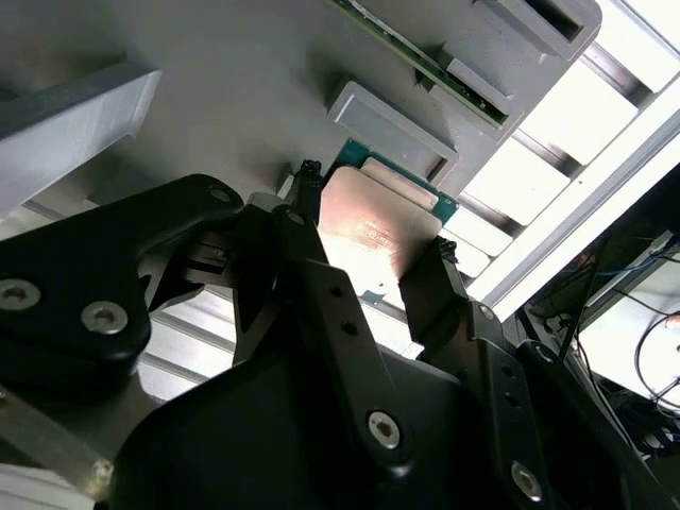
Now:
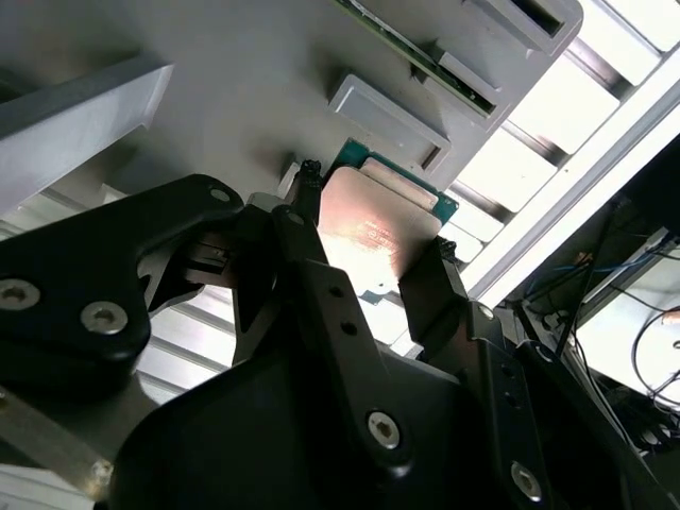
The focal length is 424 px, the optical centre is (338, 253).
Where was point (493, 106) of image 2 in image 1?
[505, 116]
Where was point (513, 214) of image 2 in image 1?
[523, 227]
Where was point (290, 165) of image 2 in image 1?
[287, 177]
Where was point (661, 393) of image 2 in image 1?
[664, 397]
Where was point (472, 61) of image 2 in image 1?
[481, 66]
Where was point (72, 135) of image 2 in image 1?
[44, 151]
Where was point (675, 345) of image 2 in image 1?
[678, 349]
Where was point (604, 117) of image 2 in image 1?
[621, 126]
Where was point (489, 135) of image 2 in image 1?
[499, 145]
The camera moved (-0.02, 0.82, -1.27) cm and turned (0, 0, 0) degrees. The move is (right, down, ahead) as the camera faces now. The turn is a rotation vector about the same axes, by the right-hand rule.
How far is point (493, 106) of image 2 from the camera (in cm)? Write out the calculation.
Match in image 1: (505, 116)
Lens distortion: small
Without the rotation = (505, 116) rotated by (0, 0, 0) degrees = (505, 116)
Parallax in x = 505 − 493 = 12 px
Pixels from centre = 505 − 338 = 167 px
Depth = (focal length × move right − pixels from centre × move ahead) / parallax = (424 × (-0.02) − 167 × (-1.27)) / 12 = (-8.48 − (-212.09)) / 12 = 203.61 / 12 = 17.0 cm
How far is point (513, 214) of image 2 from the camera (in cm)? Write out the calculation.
Match in image 1: (523, 227)
Lens distortion: small
Without the rotation = (523, 227) rotated by (0, 0, 0) degrees = (523, 227)
Parallax in y = 227 − 214 = 13 px
Pixels from centre = 227 − 253 = -26 px
Depth = (focal length × move down − pixels from centre × move ahead) / parallax = (424 × 0.82 − (-26) × (-1.27)) / 13 = (347.68 − 33.02) / 13 = 314.66 / 13 = 24.2 cm
